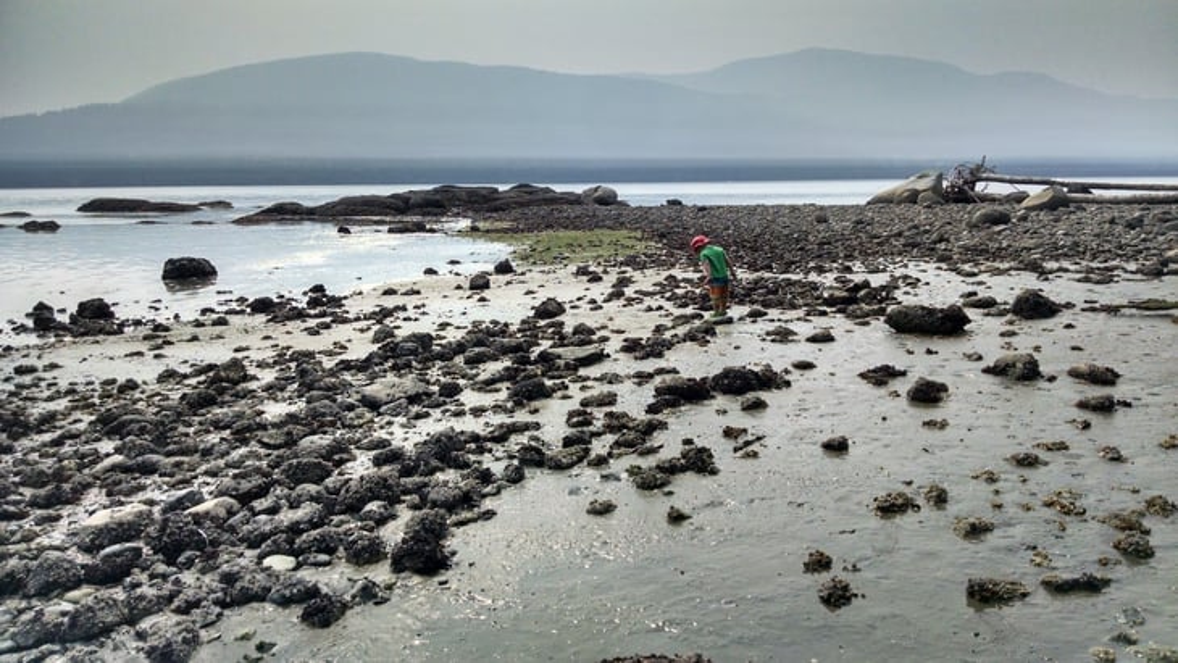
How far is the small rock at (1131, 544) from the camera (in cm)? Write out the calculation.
Endpoints: (1111, 543), (1155, 552)
Actual span ≈ 42.2 cm
Apparent span = √((1155 - 1111)² + (552 - 543)²) = 45 px
Focal length ≈ 860 px
Depth = focal length · actual span / apparent span = 860 · 42.2 / 45 = 806.5 cm
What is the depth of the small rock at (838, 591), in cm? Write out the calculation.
Endpoints: (821, 604), (849, 582)
Actual span ≈ 31.8 cm
Apparent span = √((849 - 821)² + (604 - 582)²) = 36 px
Depth = focal length · actual span / apparent span = 860 · 31.8 / 36 = 759.7 cm
